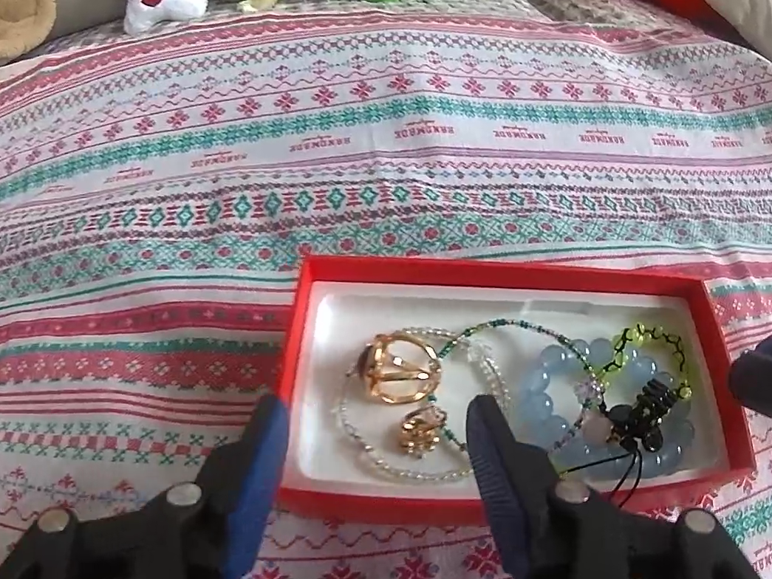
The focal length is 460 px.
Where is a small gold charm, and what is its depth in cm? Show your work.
Location: (420, 430)
Endpoints: (412, 455), (429, 404)
Size in pixels = sqrt((429 - 412)^2 + (455 - 404)^2) = 54 px
Real size ≈ 1.9 cm
Depth = focal length * real size / size in pixels = 460 * 1.9 / 54 = 16.2 cm
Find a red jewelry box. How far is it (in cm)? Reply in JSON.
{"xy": [605, 297], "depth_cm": 17.9}
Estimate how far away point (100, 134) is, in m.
0.301
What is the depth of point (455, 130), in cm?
29.5
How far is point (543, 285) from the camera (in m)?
0.181
